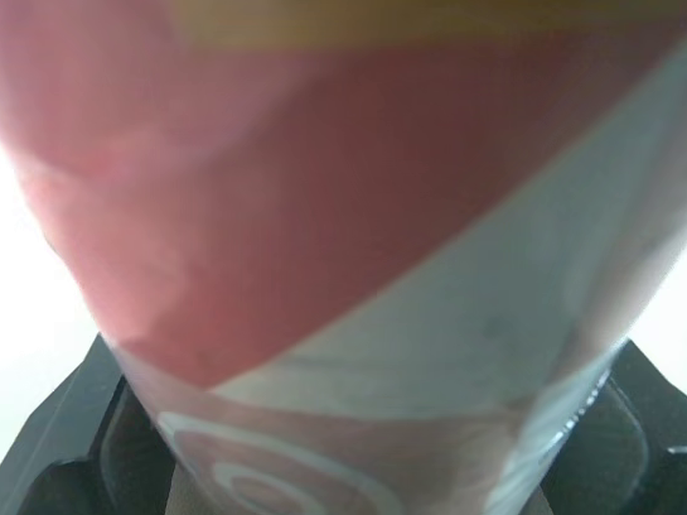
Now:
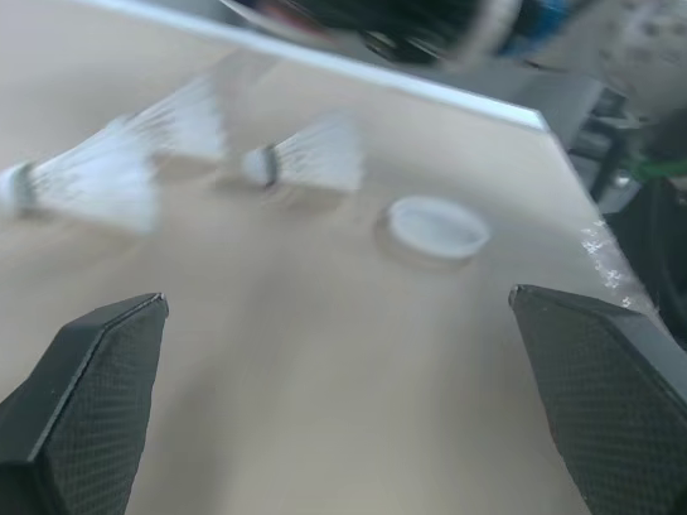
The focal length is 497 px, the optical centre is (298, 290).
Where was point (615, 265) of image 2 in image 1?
out of view
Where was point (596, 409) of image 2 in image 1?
on the gripper
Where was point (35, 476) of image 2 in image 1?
on the gripper
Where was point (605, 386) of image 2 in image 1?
on the gripper
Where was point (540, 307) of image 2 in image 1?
on the gripper
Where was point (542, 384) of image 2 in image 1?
on the gripper
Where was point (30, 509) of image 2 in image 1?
on the gripper
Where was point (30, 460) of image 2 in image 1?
on the gripper
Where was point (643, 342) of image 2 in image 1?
on the gripper
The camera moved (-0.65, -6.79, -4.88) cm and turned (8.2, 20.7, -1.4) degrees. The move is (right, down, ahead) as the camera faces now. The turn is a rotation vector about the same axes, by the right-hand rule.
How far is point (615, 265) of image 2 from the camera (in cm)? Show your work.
Same point in image 1: out of view, so can't triangulate
Estimated depth ≈ 38.4 cm
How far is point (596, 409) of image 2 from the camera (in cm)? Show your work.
Same point in image 1: it moves with the camera, so can't triangulate
Estimated depth ≈ 7.3 cm
